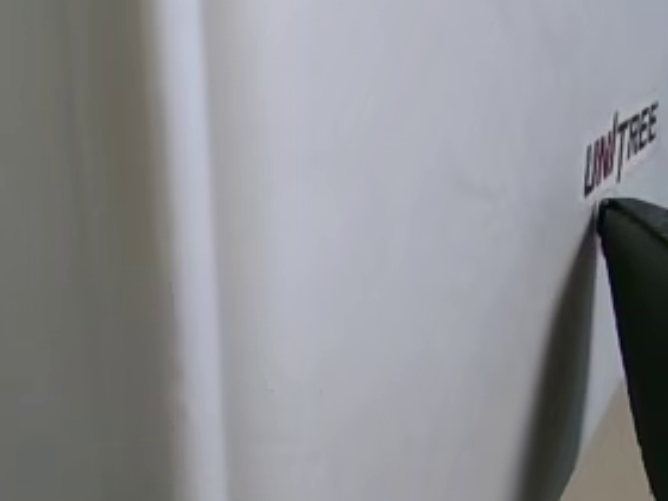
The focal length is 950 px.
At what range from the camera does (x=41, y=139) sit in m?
0.068

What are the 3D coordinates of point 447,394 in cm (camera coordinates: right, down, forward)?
(1.1, 1.4, 9.4)

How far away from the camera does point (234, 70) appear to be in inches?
2.51

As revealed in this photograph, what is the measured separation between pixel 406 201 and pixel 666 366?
4.1 centimetres

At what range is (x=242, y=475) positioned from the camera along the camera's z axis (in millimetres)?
69

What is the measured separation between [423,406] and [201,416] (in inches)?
1.13

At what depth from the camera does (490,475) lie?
4.16 inches

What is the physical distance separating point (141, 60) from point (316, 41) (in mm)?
13

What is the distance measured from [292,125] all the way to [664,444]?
0.063 m

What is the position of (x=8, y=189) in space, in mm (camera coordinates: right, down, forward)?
(-24, -5, 70)

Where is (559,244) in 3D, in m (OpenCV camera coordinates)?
(0.029, -0.001, 0.121)

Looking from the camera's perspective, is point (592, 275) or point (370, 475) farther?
point (592, 275)

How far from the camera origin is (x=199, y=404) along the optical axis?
67 millimetres

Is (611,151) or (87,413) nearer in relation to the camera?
(87,413)

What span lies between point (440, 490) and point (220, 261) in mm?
40

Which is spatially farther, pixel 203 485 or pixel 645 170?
pixel 645 170

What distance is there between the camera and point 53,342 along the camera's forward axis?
7.1 centimetres

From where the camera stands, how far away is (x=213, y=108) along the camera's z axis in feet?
0.210

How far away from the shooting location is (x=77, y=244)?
0.224 ft

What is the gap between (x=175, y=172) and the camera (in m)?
0.064
